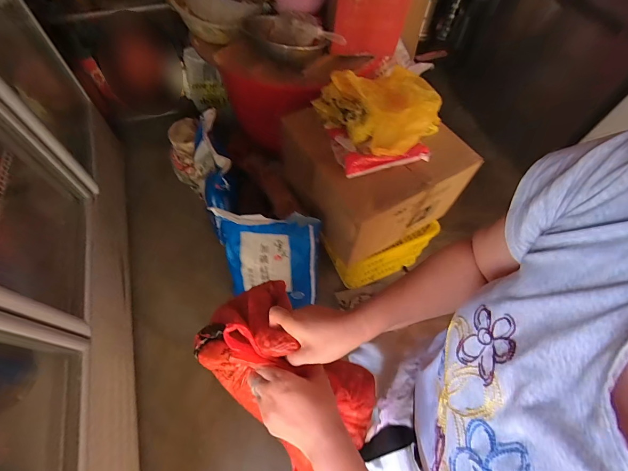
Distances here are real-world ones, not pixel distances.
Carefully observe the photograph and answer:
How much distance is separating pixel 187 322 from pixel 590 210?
5.057 ft

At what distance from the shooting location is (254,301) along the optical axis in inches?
19.54

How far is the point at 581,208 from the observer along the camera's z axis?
23.4 centimetres

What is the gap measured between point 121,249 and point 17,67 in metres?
0.918

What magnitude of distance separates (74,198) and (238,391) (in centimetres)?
112.9

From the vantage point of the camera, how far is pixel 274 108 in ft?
4.340

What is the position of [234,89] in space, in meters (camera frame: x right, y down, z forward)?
(-0.341, -0.630, 1.319)

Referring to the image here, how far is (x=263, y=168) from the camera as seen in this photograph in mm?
1609

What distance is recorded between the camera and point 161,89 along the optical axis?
6.200 feet

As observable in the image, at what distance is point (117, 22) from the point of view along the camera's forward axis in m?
1.464

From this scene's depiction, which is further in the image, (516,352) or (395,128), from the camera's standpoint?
(395,128)

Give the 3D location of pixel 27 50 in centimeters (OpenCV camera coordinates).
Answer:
(-120.7, -78.2, 129.3)

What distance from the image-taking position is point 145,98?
196.5 cm

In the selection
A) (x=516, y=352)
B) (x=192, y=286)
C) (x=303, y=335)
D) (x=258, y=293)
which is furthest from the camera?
(x=192, y=286)

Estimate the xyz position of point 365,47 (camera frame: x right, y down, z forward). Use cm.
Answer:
(23.2, -84.2, 136.9)

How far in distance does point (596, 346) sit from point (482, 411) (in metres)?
0.103

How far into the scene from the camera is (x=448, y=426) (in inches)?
10.69

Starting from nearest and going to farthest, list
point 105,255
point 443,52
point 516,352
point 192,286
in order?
point 516,352 → point 105,255 → point 192,286 → point 443,52

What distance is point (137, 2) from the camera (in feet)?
5.044

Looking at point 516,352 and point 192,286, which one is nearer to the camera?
point 516,352

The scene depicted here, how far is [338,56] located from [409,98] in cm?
32.7

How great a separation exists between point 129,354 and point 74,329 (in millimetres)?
367

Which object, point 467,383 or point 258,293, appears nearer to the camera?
point 467,383
